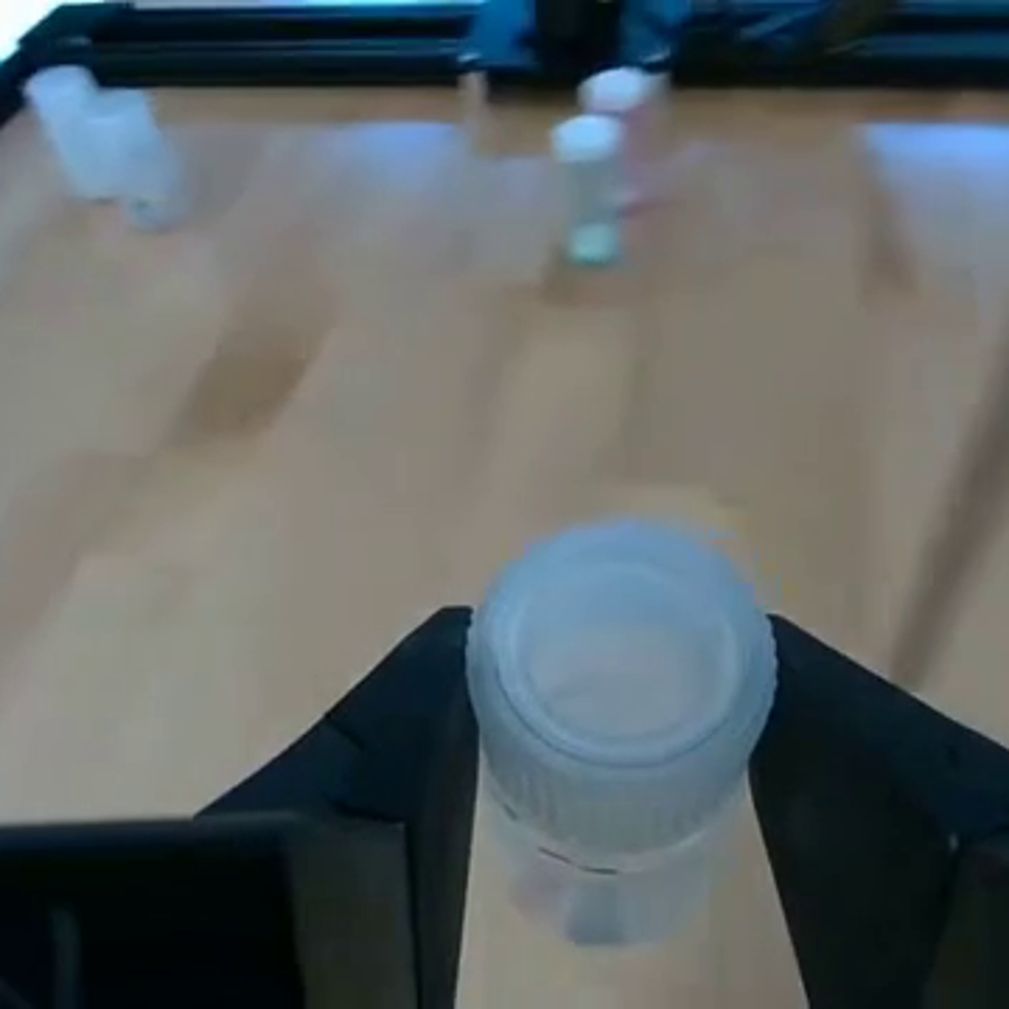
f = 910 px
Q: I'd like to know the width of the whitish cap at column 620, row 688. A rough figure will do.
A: 30 mm
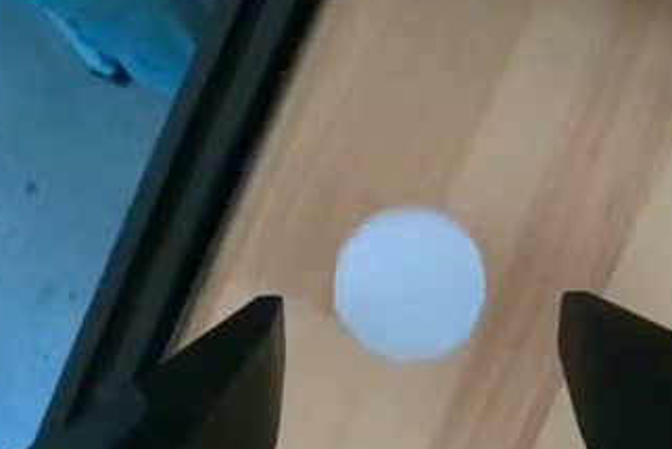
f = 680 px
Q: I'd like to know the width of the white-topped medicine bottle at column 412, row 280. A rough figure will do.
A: 26 mm
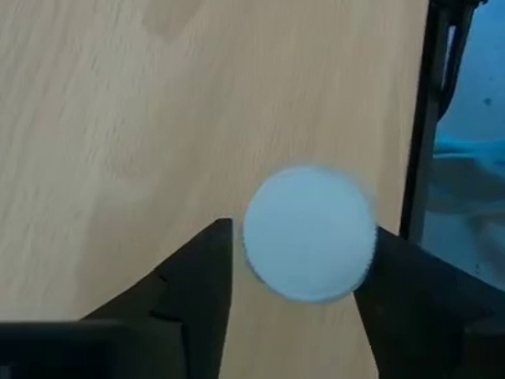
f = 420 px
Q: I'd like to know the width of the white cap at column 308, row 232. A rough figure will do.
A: 27 mm
